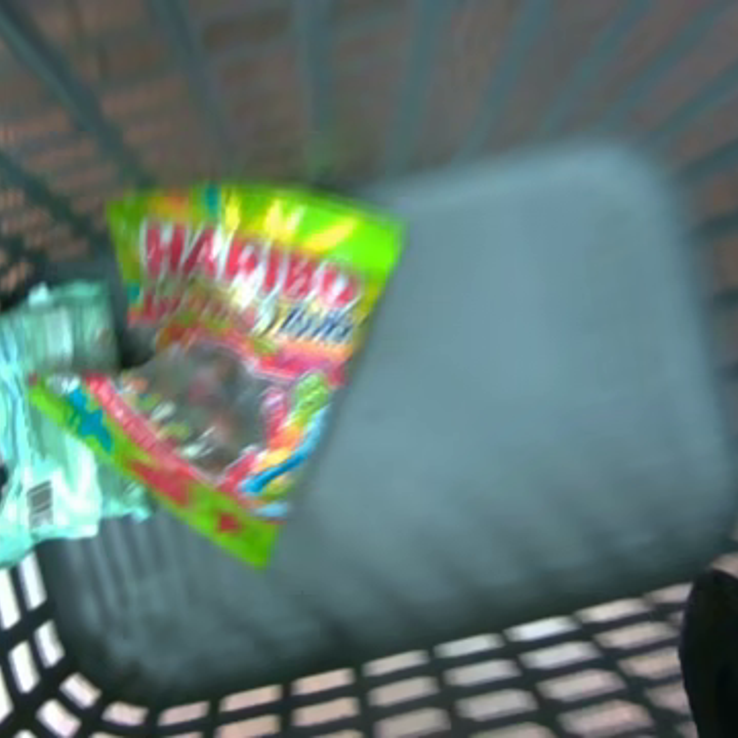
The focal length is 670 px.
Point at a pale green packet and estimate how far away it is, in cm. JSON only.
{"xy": [66, 490], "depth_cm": 30.1}
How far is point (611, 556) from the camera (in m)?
0.341
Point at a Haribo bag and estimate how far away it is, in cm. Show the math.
Position in the image: (253, 263)
Edge pixels: (146, 484), (272, 188)
Span in pixels = √((272 - 146)² + (484 - 188)²) = 322 px
Physical span ≈ 14.8 cm
Depth = focal length · physical span / span in pixels = 670 · 14.8 / 322 = 30.8 cm
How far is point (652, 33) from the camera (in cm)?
23.4
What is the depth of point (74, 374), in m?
0.304
